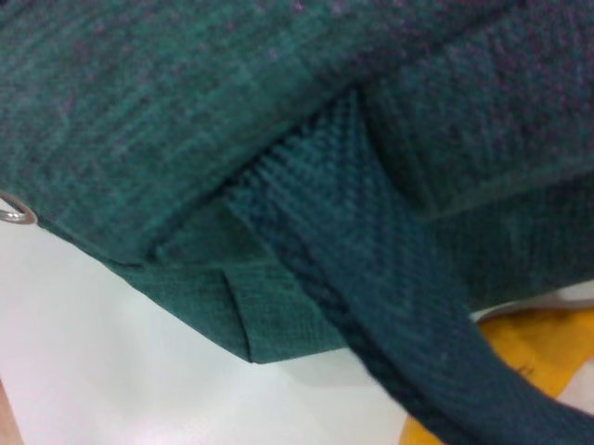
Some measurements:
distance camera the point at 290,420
It's 0.248 meters away.
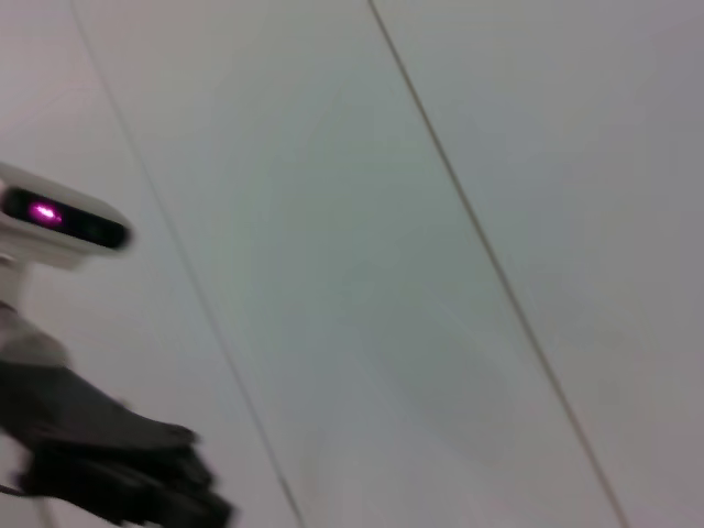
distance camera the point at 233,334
It's 0.751 meters away.
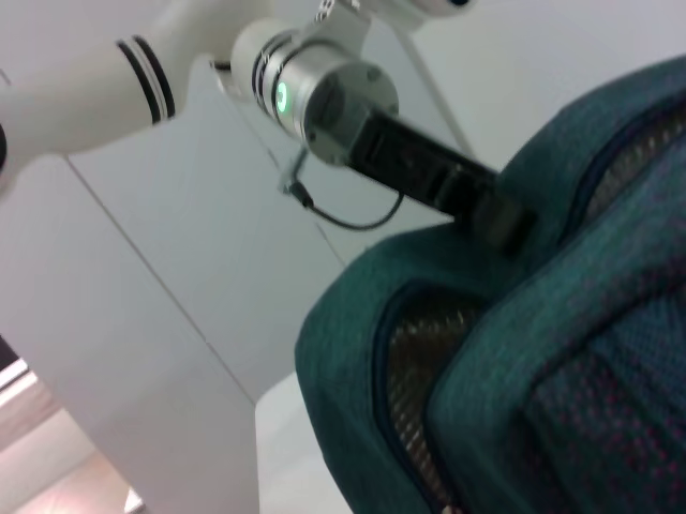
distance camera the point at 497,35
It's 1.004 meters away.
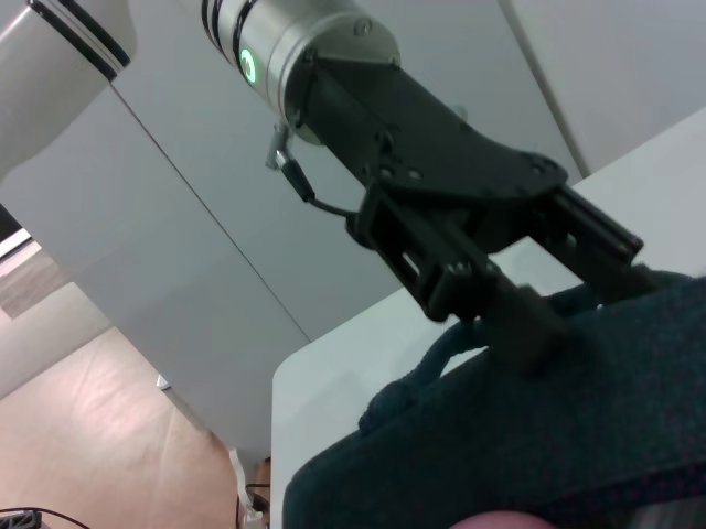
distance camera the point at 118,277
It's 1.510 meters away.
